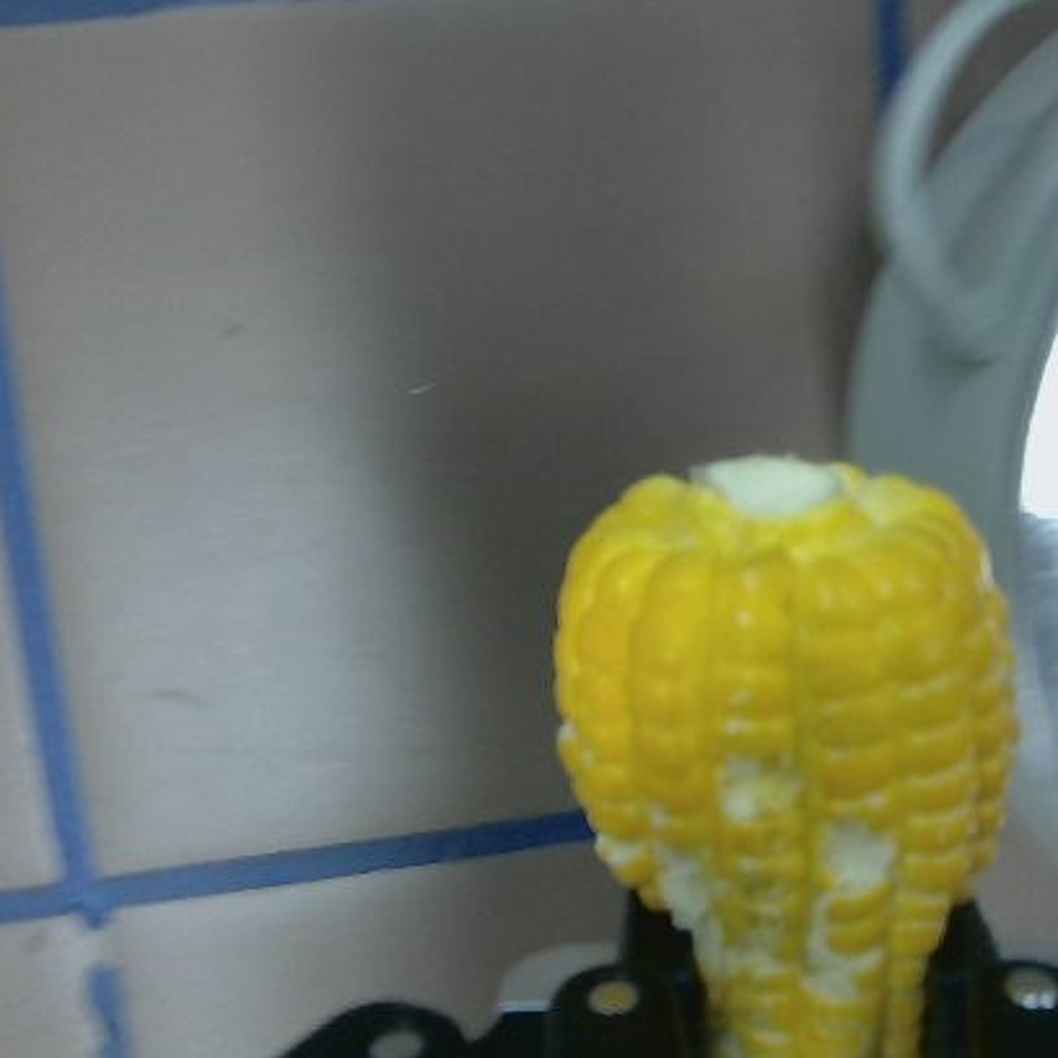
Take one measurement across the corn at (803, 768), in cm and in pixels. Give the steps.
True size ≈ 4.9 cm
Opposite edges: (566, 768), (1010, 768)
Size in pixels = 1010 - 566 = 444 px
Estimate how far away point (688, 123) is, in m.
0.32
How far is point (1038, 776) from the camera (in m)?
0.22
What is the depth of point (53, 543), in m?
0.32
